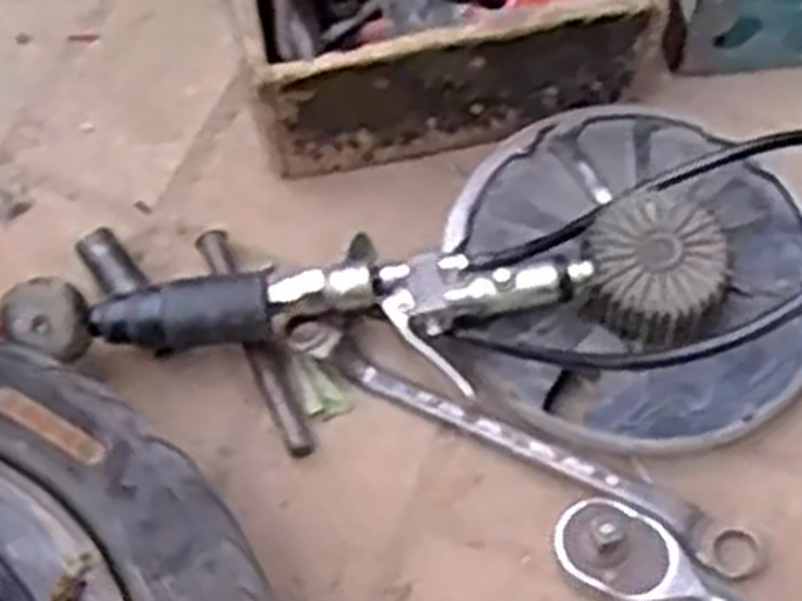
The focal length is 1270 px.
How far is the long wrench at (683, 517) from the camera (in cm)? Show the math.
Edges: (301, 324), (762, 565)
Physical size across the line of sight ~ 25.7 cm
Size in the image = sqrt((762 - 301)**2 + (565 - 324)**2) = 520 px
Depth = focal length * physical size / size in the image = 1270 * 25.7 / 520 = 62.8 cm
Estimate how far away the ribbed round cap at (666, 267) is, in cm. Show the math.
Edges: (657, 190), (657, 344)
Physical size across the line of sight ~ 7.6 cm
Size in the image = 344 - 190 = 154 px
Depth = focal length * physical size / size in the image = 1270 * 7.6 / 154 = 62.7 cm
